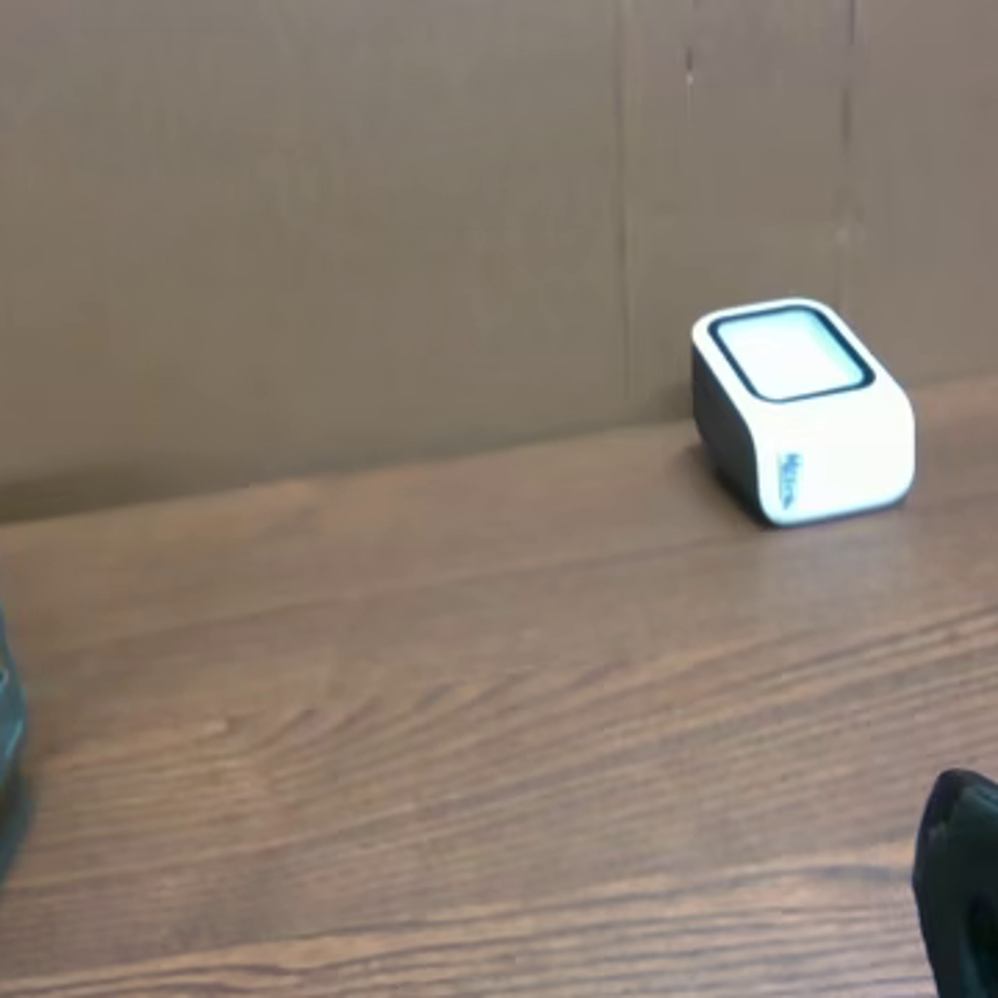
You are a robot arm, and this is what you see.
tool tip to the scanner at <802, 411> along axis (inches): 15.0
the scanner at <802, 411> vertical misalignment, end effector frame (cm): down by 9.5
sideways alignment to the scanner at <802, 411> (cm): right by 19.7
